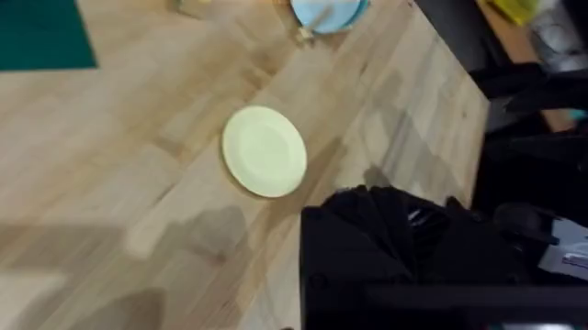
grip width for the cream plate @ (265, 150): 11.6 cm
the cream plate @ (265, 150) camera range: 40.4 cm
